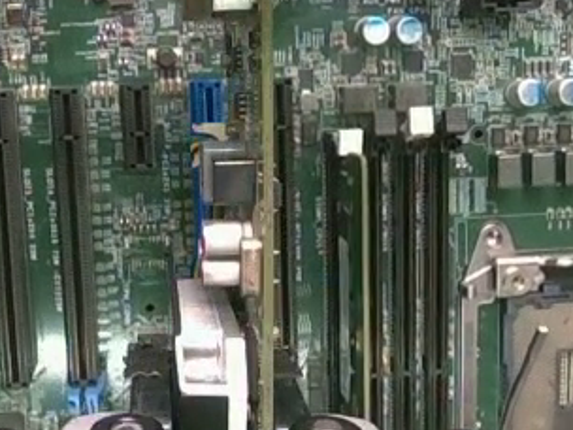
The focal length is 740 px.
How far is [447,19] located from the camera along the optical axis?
0.227m

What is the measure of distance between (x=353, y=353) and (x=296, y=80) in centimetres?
8.6

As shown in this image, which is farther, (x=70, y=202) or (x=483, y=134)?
(x=483, y=134)

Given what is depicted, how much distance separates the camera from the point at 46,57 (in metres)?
0.208

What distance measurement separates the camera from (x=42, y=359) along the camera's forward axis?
0.225 metres

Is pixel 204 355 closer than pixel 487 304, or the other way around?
pixel 204 355

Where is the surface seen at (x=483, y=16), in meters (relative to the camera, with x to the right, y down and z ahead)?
(0.058, -0.059, 0.227)

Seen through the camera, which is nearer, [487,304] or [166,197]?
[166,197]

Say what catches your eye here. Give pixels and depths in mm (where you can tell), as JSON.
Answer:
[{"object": "green motherboard", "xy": [34, 46], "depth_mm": 206}, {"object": "gpu", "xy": [268, 251]}]

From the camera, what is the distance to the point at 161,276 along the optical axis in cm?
22.7

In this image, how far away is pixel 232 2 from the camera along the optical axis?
0.407 ft

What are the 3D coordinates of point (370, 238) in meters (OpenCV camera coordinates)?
(0.024, 0.007, 0.232)

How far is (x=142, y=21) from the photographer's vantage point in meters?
0.211

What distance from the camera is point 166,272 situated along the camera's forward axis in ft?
0.744

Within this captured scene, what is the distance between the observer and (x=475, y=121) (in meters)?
0.236

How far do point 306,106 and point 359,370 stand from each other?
0.084m

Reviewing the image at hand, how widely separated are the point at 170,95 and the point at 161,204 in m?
0.033
